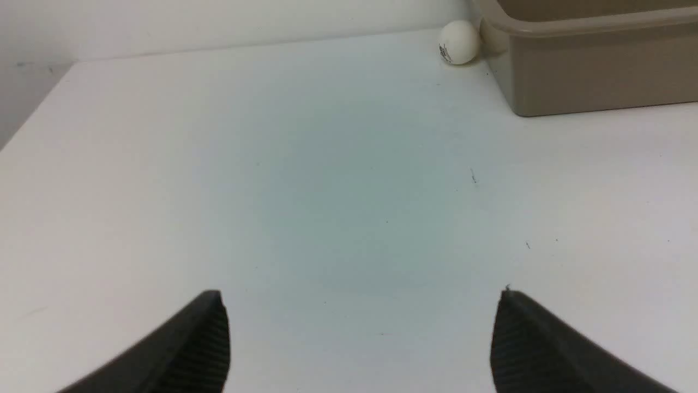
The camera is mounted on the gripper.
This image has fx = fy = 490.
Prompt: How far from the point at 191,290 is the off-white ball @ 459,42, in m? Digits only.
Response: 0.331

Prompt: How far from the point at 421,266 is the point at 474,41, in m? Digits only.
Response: 0.263

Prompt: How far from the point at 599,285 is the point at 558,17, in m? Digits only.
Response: 0.354

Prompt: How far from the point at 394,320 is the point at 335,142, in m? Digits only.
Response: 0.182

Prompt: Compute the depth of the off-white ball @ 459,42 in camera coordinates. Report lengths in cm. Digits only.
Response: 46.8

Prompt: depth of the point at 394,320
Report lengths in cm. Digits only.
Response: 28.1

